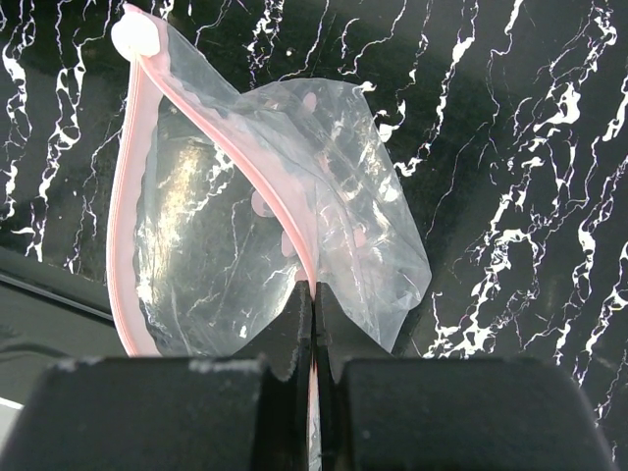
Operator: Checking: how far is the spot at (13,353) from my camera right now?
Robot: 40.7 centimeters
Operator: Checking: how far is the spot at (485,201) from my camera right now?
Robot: 39.8 centimeters
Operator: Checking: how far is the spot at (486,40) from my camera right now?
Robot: 37.5 centimeters
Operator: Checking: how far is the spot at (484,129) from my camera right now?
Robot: 38.8 centimeters
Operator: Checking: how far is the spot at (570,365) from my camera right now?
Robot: 42.7 centimeters
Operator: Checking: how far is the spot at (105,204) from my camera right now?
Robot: 39.1 centimeters
